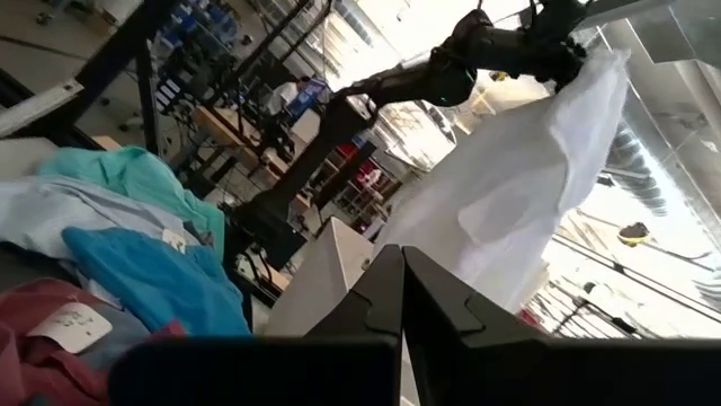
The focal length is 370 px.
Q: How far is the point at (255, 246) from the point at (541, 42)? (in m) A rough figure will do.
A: Roughly 0.61 m
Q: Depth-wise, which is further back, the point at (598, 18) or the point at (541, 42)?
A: The point at (598, 18)
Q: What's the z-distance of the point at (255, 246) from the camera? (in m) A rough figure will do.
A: Roughly 0.74 m
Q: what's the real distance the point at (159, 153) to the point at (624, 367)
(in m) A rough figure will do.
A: Roughly 0.81 m
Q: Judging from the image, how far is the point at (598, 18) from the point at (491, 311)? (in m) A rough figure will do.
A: Roughly 2.23 m
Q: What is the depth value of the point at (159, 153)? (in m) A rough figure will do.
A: Roughly 0.72 m
